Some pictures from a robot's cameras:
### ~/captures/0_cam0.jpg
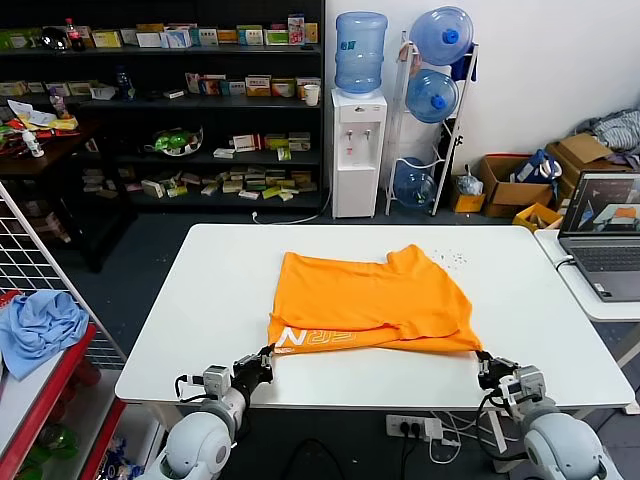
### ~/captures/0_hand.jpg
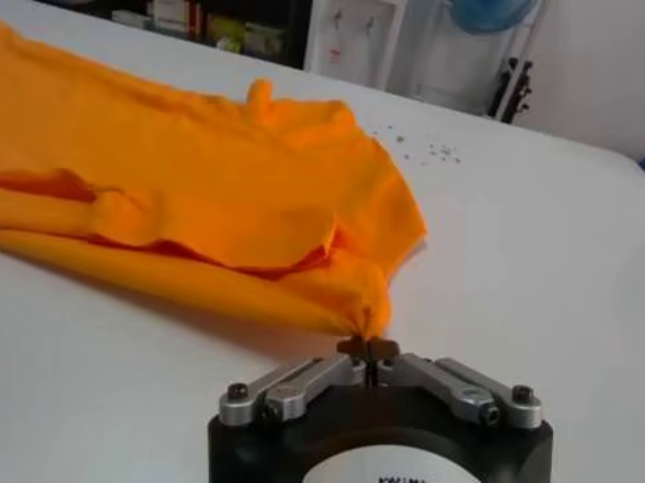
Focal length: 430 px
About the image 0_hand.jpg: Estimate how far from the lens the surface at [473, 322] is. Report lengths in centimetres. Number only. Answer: 28.3
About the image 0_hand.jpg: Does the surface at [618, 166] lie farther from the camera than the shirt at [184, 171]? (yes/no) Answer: Yes
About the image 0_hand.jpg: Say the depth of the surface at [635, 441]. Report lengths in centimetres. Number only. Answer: 22.9
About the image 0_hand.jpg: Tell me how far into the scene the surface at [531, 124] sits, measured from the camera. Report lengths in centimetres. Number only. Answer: 185.1
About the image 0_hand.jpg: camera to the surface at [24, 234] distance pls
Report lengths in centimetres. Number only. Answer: 26.4
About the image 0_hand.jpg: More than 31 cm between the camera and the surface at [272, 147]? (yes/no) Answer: Yes
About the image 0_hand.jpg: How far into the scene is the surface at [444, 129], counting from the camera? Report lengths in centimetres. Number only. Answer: 54.3
